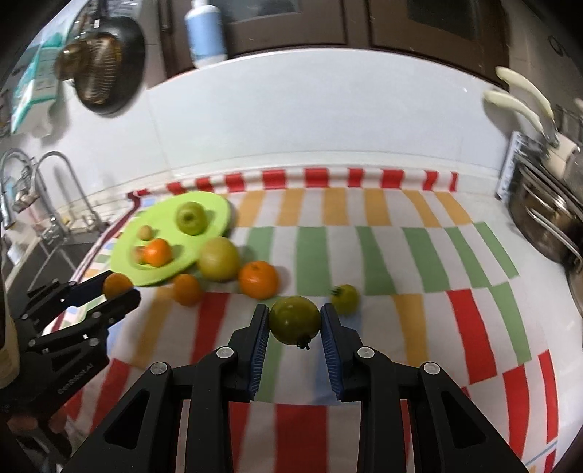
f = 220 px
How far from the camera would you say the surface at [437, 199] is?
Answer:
Looking through the camera, the surface at [437, 199] is about 33.6 centimeters away.
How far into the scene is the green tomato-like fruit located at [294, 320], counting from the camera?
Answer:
Relative to the camera, the green tomato-like fruit located at [294, 320] sits at a depth of 11.0 centimeters.
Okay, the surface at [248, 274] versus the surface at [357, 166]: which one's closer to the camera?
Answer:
Comparing how far the surface at [248, 274] and the surface at [357, 166] are from the camera, the nearer is the surface at [248, 274].
